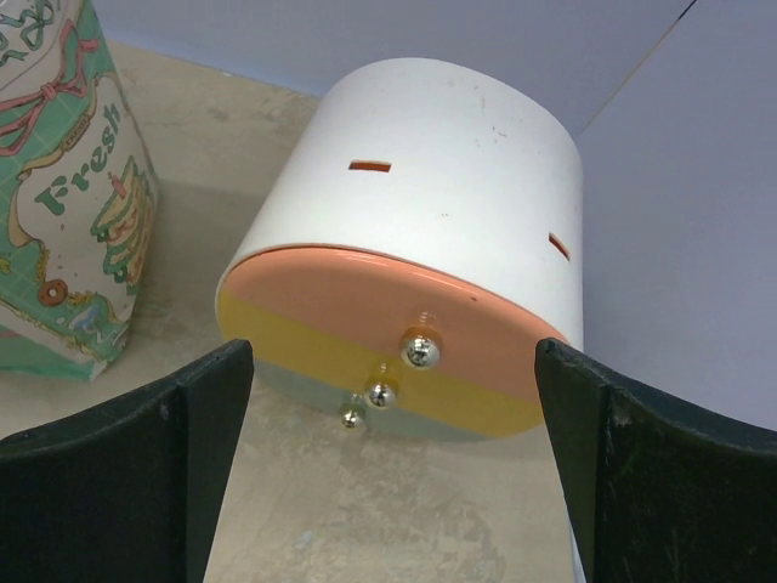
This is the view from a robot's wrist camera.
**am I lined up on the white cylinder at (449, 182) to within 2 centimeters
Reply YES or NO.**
NO

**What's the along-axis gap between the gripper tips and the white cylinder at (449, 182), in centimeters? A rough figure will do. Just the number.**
12

